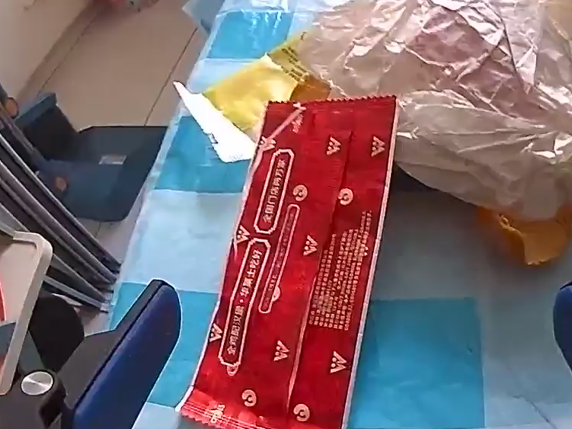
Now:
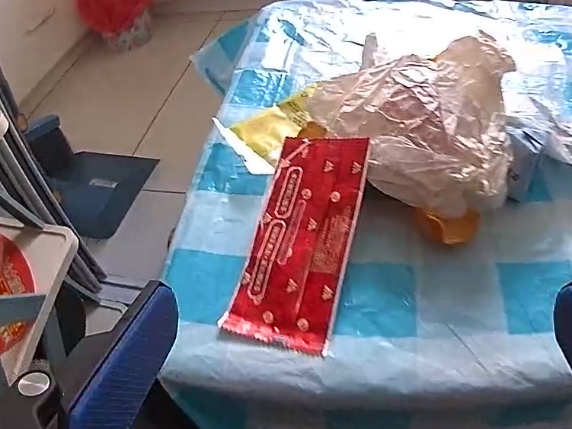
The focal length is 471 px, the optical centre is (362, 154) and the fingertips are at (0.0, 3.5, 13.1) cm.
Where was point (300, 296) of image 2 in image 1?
[295, 367]
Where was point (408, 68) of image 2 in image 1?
out of view
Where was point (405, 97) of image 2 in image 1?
[449, 26]
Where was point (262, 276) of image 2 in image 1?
[237, 332]
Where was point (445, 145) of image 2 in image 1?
[522, 101]
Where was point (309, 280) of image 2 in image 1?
[308, 339]
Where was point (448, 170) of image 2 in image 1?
[531, 145]
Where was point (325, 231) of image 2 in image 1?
[331, 256]
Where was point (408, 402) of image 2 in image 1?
out of view
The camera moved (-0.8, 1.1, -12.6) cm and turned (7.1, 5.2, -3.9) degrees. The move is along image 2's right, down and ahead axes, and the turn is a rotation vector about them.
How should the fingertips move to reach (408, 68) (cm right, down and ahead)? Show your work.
In image 1: out of view, so can't triangulate
Depth by eye ~ 35.5 cm
Right of the camera = (x - centre x) * depth / focal length = (408 - 362) * 35.5 / 471 = 3.5 cm
Down from the camera = (y - centre y) * depth / focal length = (68 - 154) * 35.5 / 471 = -6.5 cm
Offset = (right, down, depth) - fingertips = (3.5, -6.5, 35.5) - (0.0, 3.5, 13.1) = (3.5, -10.0, 22.4) cm
Between the fingers? no
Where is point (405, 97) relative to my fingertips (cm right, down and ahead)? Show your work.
In image 1: (449, 26)
Lens distortion: small
Without the rotation = (449, 26) rotated by (-7.1, -5.2, 3.9) degrees = (410, 93)
Parallax in x = 410 - 405 = 5 px, too small to triangulate
Depth by eye ~ 33.4 cm
Right of the camera = (x - centre x) * depth / focal length = (405 - 362) * 33.4 / 471 = 3.0 cm
Down from the camera = (y - centre y) * depth / focal length = (97 - 154) * 33.4 / 471 = -4.0 cm
Offset = (right, down, depth) - fingertips = (3.0, -4.0, 33.4) - (0.0, 3.5, 13.1) = (3.0, -7.5, 20.3) cm
Between the fingers? no
